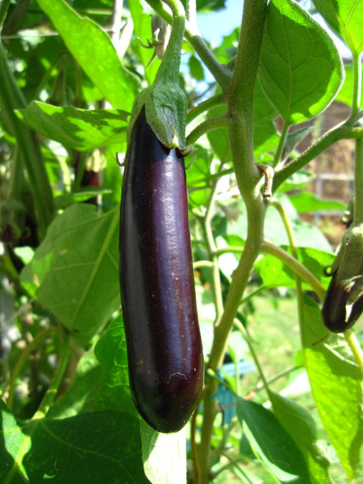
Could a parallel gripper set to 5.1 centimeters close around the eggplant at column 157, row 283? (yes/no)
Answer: Yes.
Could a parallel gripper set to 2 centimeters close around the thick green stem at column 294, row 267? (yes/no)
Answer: Yes.
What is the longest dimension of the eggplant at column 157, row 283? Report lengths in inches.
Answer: I make the eggplant at column 157, row 283 about 7.0 inches.
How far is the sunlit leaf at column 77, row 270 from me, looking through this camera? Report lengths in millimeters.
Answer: I'd estimate 600 millimeters.
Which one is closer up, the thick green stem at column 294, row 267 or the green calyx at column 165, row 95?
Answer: The green calyx is nearer.
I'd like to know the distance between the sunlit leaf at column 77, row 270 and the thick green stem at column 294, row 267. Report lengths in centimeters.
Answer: I get 19.3 centimeters.
